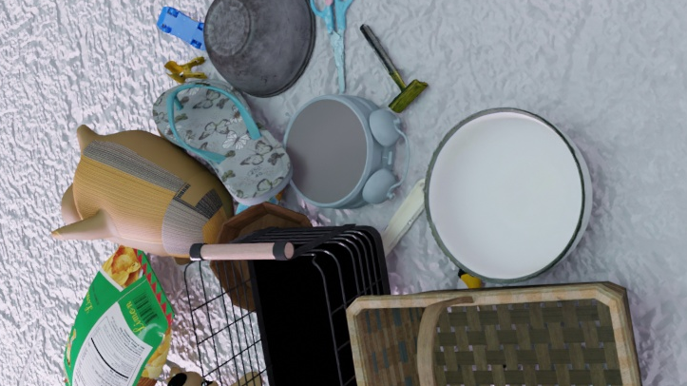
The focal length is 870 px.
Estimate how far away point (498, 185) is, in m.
0.74
